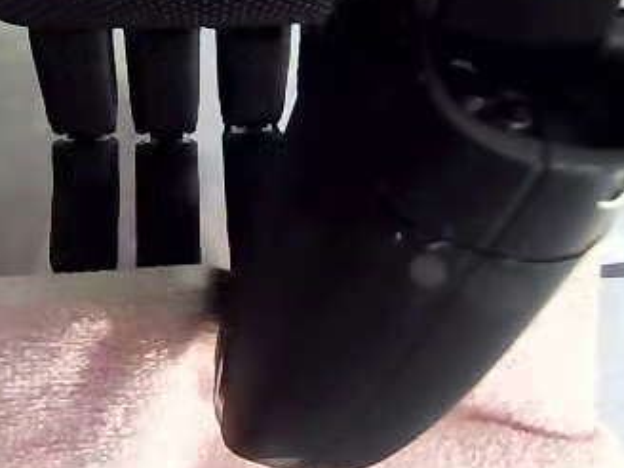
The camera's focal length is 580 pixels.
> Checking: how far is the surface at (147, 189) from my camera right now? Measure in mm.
139 millimetres.
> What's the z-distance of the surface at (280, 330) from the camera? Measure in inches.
3.0 inches, roughly.
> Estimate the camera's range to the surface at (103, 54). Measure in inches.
That's 4.7 inches.
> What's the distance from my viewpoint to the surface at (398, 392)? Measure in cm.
I'd say 7.6 centimetres.
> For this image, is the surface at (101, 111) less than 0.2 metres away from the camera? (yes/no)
Yes.
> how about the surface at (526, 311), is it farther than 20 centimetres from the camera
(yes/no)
No.
